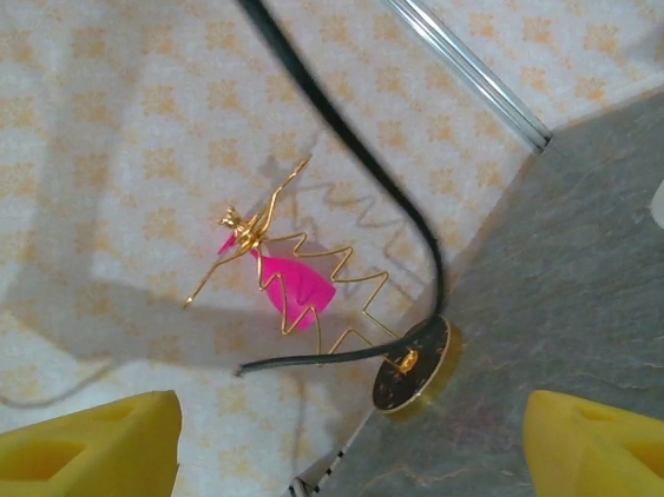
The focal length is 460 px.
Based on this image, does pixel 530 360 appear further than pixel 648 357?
Yes

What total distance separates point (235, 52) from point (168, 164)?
207 millimetres

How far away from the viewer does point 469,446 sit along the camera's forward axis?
1.486 ft

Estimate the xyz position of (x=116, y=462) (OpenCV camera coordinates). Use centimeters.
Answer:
(-3.3, 3.3, 7.2)

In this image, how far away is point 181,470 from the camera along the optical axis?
27.09 inches

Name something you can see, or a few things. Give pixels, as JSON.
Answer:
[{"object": "black cable", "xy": [359, 156]}]

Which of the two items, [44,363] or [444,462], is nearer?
[444,462]

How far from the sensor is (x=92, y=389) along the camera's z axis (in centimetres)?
66.3

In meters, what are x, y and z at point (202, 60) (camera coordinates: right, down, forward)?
(-0.200, -0.291, 0.713)

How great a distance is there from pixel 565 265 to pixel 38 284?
68.8 centimetres

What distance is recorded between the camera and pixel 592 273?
1.533 ft

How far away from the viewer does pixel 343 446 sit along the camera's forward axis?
69.4cm

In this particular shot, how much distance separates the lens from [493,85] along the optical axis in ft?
2.645

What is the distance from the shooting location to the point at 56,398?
0.653 metres

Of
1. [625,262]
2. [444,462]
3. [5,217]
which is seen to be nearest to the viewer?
[625,262]

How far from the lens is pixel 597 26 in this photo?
1.973 ft

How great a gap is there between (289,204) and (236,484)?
436 millimetres

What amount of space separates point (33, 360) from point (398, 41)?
29.48 inches
